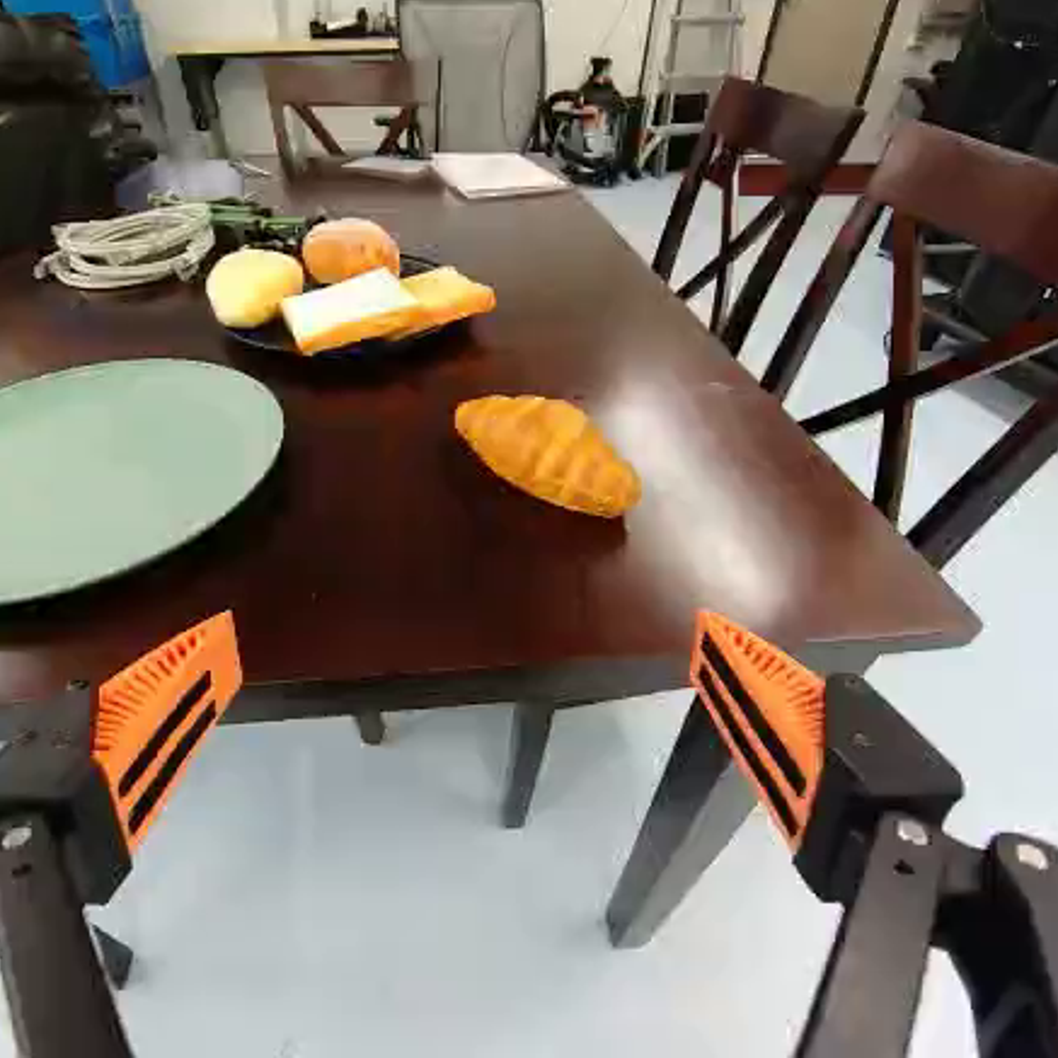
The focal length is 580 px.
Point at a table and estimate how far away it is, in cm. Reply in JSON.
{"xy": [412, 587], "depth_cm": 31.4}
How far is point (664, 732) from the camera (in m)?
0.972
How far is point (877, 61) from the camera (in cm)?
385.5
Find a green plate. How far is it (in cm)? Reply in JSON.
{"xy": [64, 478], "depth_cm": 37.3}
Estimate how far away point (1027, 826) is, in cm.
85.1
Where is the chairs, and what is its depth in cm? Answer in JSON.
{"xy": [1047, 226], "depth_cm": 48.9}
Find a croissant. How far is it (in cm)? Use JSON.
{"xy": [553, 456], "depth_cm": 35.1}
